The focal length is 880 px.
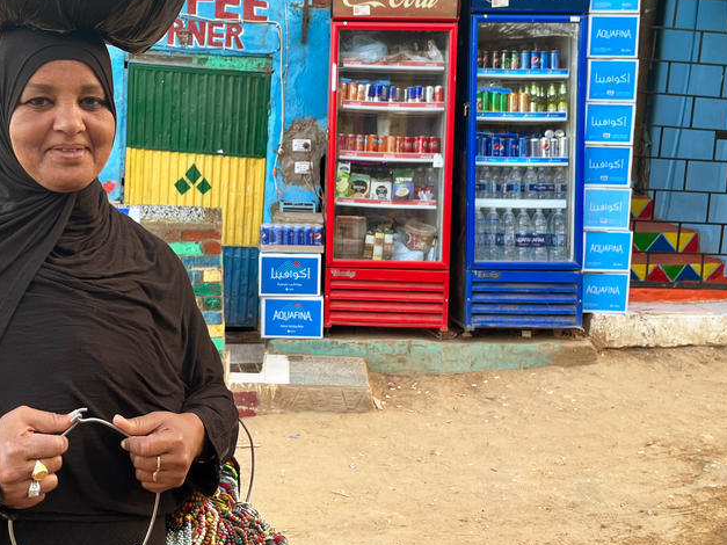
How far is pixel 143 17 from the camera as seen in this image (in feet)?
5.59

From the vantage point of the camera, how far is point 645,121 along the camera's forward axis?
27.4ft

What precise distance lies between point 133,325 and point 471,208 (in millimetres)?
5321

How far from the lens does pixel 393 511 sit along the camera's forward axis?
4451mm

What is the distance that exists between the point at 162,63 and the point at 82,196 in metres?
5.63

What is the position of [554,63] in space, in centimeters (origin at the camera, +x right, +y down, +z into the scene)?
(146, -161, 689)

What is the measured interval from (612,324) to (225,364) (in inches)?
128

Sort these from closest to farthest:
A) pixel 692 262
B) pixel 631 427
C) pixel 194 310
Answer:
pixel 194 310
pixel 631 427
pixel 692 262

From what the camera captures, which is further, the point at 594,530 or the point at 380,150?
the point at 380,150

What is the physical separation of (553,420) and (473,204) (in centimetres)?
176

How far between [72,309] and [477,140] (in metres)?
5.62

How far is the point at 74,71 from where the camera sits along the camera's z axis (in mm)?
1541

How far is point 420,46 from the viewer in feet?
22.6

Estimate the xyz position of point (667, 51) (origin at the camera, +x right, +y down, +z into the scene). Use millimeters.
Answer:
(3018, -2204, 9031)

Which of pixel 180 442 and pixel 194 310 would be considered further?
pixel 194 310

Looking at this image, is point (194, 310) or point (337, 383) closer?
point (194, 310)

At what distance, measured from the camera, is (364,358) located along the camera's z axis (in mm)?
6703

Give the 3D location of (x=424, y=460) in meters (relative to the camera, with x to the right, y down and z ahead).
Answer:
(0.36, 1.10, 5.18)

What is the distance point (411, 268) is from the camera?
6783 mm

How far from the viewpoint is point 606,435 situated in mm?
5690

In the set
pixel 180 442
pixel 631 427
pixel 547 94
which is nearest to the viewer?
pixel 180 442

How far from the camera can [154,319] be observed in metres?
1.69

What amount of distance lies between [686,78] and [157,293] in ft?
26.4
